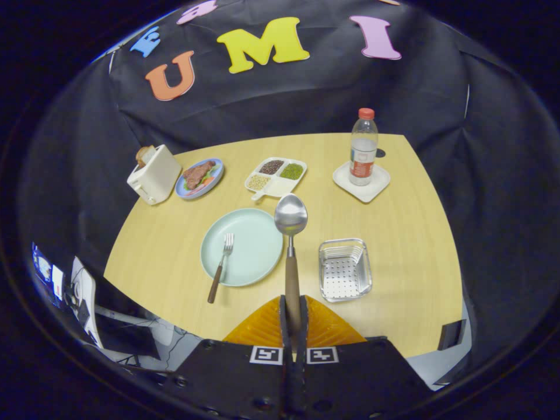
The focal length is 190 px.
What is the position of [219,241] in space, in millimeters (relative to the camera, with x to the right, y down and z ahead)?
(-154, 88, 449)

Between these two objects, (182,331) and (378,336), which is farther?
(182,331)

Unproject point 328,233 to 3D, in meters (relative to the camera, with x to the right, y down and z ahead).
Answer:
(0.106, 0.059, 0.400)

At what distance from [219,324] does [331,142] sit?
0.730 m

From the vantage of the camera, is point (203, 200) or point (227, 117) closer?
point (203, 200)

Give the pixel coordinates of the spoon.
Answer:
[290, 233]

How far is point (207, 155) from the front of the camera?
0.799m

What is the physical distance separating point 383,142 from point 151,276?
3.050 feet

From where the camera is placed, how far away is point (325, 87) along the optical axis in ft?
1.947

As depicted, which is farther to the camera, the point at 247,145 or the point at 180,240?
the point at 247,145

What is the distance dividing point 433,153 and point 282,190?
81.8 centimetres

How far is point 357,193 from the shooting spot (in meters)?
0.442

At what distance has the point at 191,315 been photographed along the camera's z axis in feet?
1.081

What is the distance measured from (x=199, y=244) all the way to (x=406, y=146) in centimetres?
79.0

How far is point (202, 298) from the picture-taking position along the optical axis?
358 mm

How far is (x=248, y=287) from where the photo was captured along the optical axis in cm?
36.0

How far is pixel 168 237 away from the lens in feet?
1.660

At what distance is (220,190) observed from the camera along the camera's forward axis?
593 millimetres
